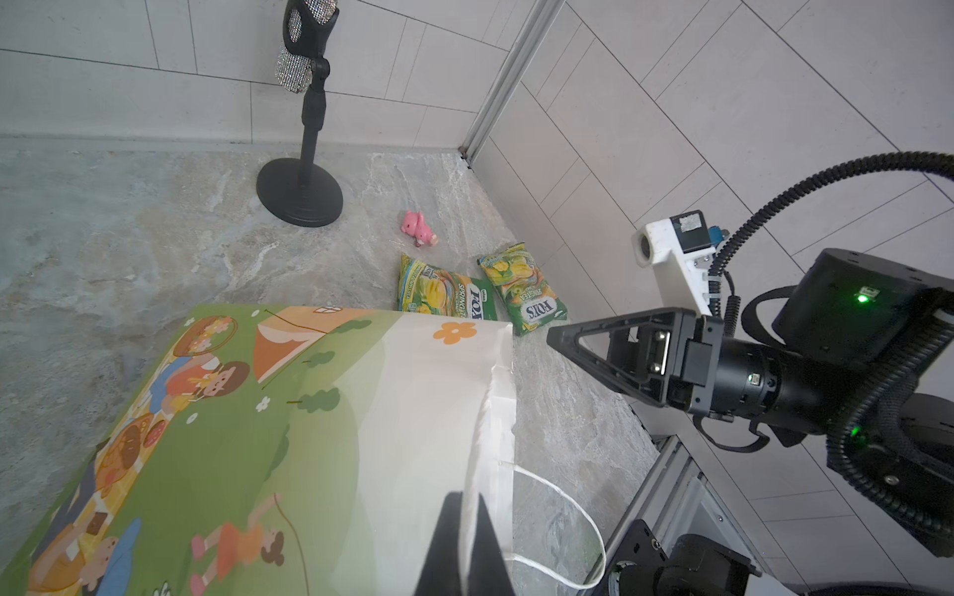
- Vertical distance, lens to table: 0.392 meters
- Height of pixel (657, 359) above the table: 0.261 meters
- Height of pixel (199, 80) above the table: 0.069 meters
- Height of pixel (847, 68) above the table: 0.448 meters
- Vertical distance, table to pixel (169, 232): 0.000 meters
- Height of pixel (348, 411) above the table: 0.221 meters
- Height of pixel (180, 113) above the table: 0.025 meters
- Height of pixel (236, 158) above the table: 0.000 meters
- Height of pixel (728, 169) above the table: 0.315 meters
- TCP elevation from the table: 0.297 meters
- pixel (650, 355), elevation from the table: 0.257 meters
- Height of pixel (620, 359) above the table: 0.236 meters
